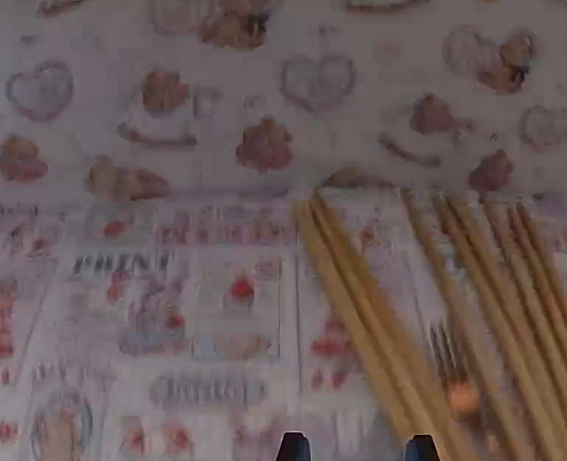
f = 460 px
(1) How far are the point at (523, 88) and the point at (132, 454) from each other? (in m) Just the number.
Solution: 0.247
(2) Is the point at (331, 357) less than 0.3 metres out from the lens? Answer yes or no.
Solution: Yes.
(3) I'm trying to figure out if the point at (403, 307) or the point at (308, 170) is closer to the camera. Which?
Solution: point at (403, 307)
(4) What's the camera's distance to the point at (523, 88)? (in m) Just the number.
Solution: 0.209
(5) Which is farther out, the point at (132, 454) or the point at (373, 173)?
Solution: point at (373, 173)
(6) Estimate the real-world distance between the point at (403, 307) and the point at (373, 173). (in m) Just the number.
Solution: 0.087
